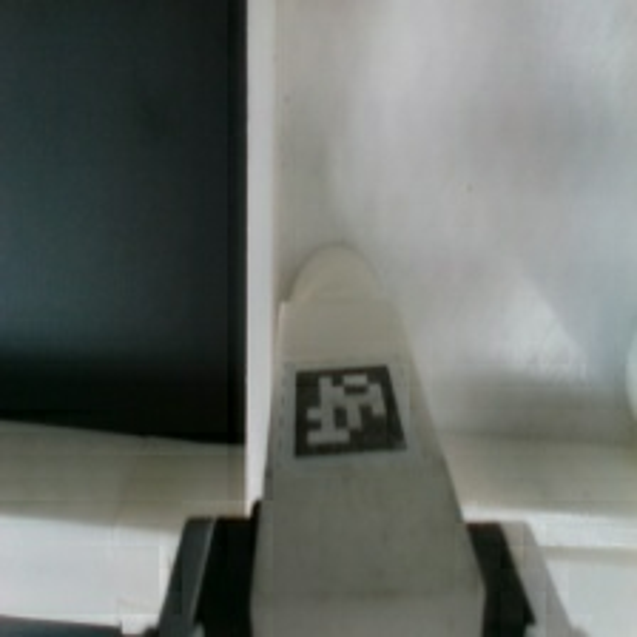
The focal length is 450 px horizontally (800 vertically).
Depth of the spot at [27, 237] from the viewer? Close to 0.141 metres.
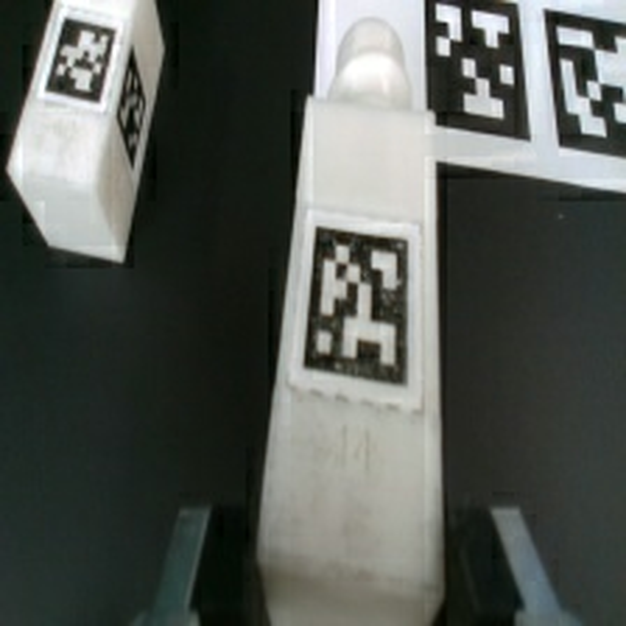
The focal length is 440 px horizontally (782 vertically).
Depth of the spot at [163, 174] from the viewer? Close to 0.188 metres.
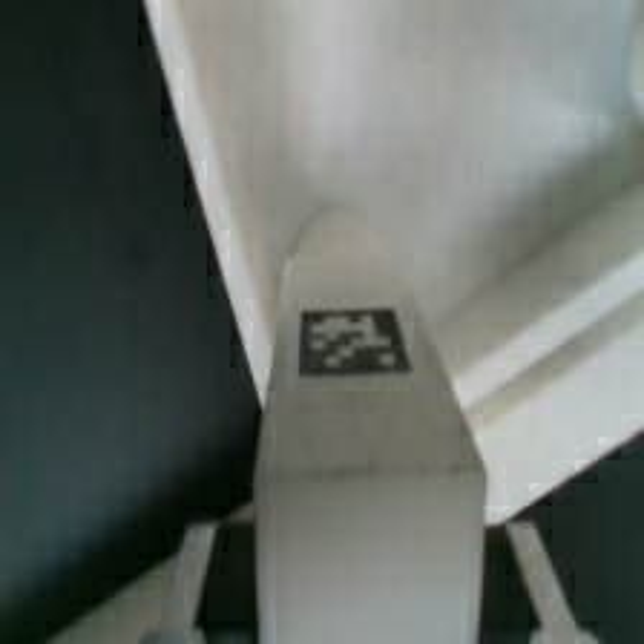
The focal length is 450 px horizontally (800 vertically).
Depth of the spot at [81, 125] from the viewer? Close to 0.141 metres.
